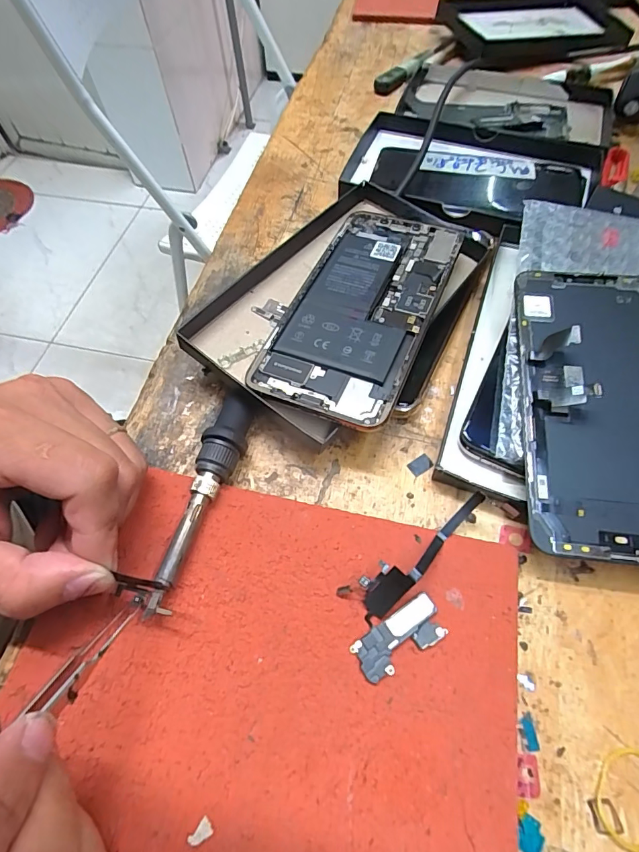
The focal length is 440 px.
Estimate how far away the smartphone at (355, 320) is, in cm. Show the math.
Opposite edges: (394, 216), (312, 411)
Physical size across the line of sight ≈ 11.8 cm
Size in pixels = √((394 - 312)² + (411 - 216)²) = 212 px
Distance from the camera = focal length × physical size / size in pixels = 440 × 11.8 / 212 = 24.5 cm
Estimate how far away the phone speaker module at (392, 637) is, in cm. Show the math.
Opposite edges: (358, 665), (436, 610)
Physical size across the line of sight ≈ 4.0 cm
Size in pixels = √((436 - 358)² + (665 - 610)²) = 95 px
Distance from the camera = focal length × physical size / size in pixels = 440 × 4.0 / 95 = 18.5 cm
